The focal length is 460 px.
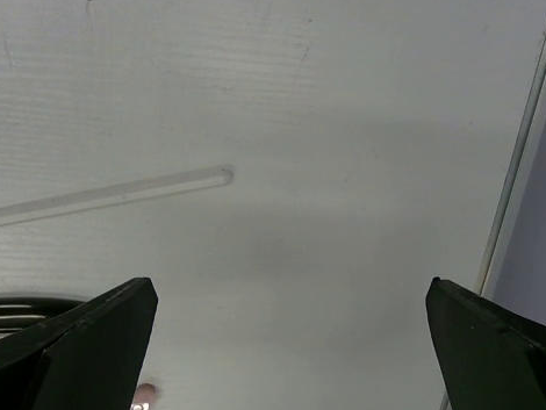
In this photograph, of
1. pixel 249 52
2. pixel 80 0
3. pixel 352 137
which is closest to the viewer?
pixel 80 0

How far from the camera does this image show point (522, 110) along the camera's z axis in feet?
0.834

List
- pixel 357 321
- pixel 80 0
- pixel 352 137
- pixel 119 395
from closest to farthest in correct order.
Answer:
pixel 119 395 → pixel 80 0 → pixel 352 137 → pixel 357 321

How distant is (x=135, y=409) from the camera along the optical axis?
25.8cm

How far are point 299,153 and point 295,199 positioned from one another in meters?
0.024

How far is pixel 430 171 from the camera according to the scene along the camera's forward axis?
25.3 centimetres

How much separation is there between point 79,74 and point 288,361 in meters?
0.191

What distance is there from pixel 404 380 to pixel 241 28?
0.240m

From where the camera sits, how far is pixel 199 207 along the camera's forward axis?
229mm

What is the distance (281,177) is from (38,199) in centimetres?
11.4

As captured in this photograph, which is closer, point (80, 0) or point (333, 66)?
point (80, 0)

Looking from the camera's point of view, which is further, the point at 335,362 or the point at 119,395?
the point at 335,362

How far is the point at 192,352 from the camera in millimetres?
255

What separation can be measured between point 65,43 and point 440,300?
17.6cm

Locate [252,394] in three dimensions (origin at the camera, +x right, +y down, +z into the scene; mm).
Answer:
(-12, 115, 274)

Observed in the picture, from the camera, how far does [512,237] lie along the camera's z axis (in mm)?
297

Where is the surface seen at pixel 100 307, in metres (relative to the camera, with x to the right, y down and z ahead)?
(-0.043, 0.026, 0.115)

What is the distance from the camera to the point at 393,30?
8.78 inches

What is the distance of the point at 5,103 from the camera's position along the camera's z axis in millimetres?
196

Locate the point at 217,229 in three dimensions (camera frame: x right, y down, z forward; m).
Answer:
(-0.028, 0.013, 0.235)

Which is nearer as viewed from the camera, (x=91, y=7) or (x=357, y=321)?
(x=91, y=7)

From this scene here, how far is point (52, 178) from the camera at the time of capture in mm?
209

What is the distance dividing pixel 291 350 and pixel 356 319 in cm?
4.3
